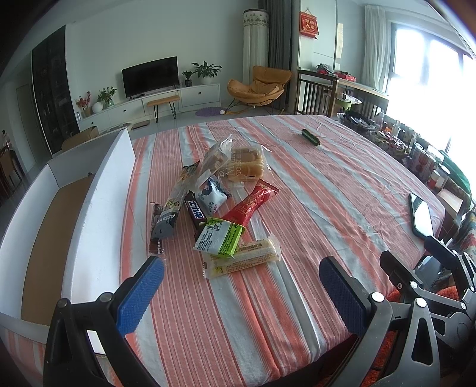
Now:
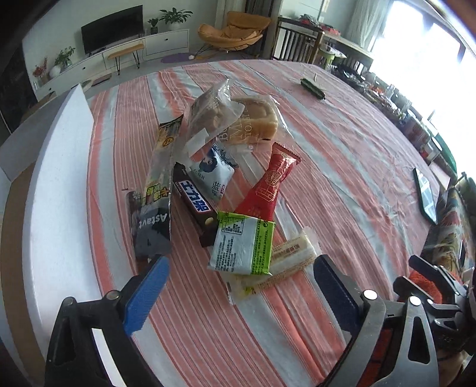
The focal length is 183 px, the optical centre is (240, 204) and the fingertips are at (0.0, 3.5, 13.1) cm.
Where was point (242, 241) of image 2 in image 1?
[218, 234]
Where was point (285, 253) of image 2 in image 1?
[249, 248]
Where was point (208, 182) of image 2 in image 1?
[206, 202]
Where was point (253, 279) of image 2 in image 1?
[222, 261]
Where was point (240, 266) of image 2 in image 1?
[212, 248]
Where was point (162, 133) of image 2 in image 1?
[184, 172]
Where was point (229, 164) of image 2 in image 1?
[223, 192]
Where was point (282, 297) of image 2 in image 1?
[245, 282]
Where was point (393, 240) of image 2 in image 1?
[370, 254]
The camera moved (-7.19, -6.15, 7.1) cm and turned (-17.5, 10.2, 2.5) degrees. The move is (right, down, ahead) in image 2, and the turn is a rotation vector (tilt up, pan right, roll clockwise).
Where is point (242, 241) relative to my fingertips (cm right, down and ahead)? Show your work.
Same point in image 1: (218, 234)
Lens distortion: small
Corrected for the turn = (218, 234) rotated by (17.5, -10.2, -2.5) degrees = (184, 179)
Parallax in y = 179 - 241 = -62 px
Pixels from centre = 179 - 204 = -25 px
Depth = (focal length * move down - pixels from centre * move ahead) / parallax = (183 * (-6.15) - (-25) * 7.1) / (-62) = (-1125.45 - (-177.5)) / (-62) = -947.95 / (-62) = 15.3 cm
Right of the camera = (x - centre x) * depth / focal length = (242 - 240) * 15.3 / 183 = 0.2 cm
Down from the camera = (y - centre y) * depth / focal length = (241 - 204) * 15.3 / 183 = 3.1 cm
Offset = (right, down, depth) - fingertips = (0.2, 3.1, 15.3) - (0.0, 3.5, 13.1) = (0.2, -0.4, 2.2) cm
Between the fingers? no
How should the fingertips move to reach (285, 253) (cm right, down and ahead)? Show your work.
Same point in image 1: (249, 248)
Lens distortion: small
Corrected for the turn = (249, 248) rotated by (17.5, -10.2, -2.5) degrees = (217, 192)
Parallax in x = 217 - 285 = -68 px
Pixels from centre = 217 - 240 = -23 px
Depth = (focal length * move right - pixels from centre * move ahead) / parallax = (183 * (-7.19) - (-23) * 7.1) / (-68) = (-1315.77 - (-163.3)) / (-68) = -1152.47 / (-68) = 16.9 cm
Right of the camera: about 4.3 cm
Down from the camera: about 4.7 cm
Offset = (right, down, depth) - fingertips = (4.3, 4.7, 16.9) - (0.0, 3.5, 13.1) = (4.3, 1.2, 3.8) cm
Between the fingers? no
